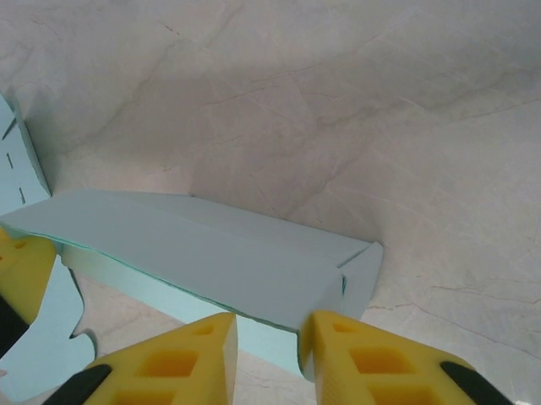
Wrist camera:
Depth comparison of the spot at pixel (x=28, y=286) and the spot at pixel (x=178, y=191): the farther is the spot at pixel (x=178, y=191).
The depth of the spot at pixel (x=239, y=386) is twenty-six centimetres.
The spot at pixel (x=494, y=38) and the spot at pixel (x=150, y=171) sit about twenty-six centimetres from each other.
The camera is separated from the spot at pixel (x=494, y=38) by eighteen centimetres.
